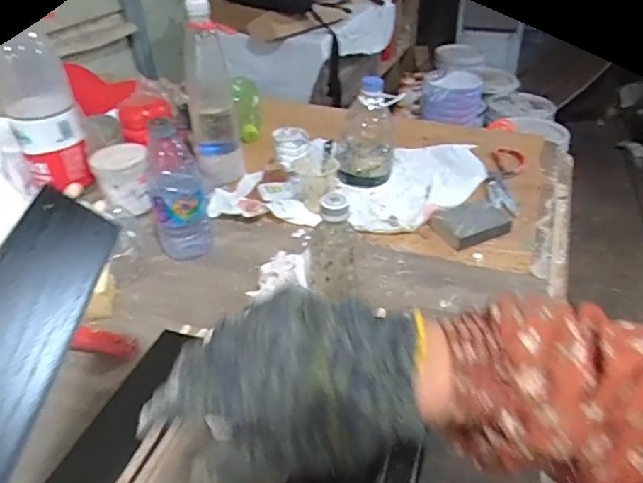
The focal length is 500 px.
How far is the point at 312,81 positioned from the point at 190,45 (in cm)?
86.7

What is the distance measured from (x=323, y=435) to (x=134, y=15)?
4.960 ft

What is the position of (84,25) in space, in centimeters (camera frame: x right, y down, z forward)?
(-61.5, -56.3, 131.7)

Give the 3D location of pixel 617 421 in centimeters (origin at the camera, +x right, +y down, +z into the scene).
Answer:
(14.4, 8.7, 24.0)

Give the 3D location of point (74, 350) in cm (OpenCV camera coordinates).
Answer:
(-27.3, 12.0, 56.5)

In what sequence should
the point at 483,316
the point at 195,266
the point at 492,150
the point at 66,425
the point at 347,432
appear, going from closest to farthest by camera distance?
the point at 347,432, the point at 483,316, the point at 66,425, the point at 195,266, the point at 492,150

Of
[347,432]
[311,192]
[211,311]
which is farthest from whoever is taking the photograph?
[311,192]

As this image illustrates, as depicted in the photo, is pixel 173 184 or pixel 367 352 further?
pixel 173 184

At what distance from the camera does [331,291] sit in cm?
54.3

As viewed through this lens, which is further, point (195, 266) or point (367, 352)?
point (195, 266)

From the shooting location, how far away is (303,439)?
0.235m

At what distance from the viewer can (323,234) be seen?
530mm

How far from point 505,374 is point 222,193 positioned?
62.4cm

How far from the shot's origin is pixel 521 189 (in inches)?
32.33

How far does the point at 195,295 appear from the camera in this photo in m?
0.647

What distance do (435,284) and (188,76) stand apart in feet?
1.589

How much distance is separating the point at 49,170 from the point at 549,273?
712 millimetres

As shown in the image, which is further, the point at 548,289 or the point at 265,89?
the point at 265,89

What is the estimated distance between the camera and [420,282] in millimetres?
652

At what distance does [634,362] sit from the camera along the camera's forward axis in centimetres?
23.6

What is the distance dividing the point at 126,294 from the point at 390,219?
1.234ft

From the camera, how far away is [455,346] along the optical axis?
24.6cm

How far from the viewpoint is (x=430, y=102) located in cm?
216.6
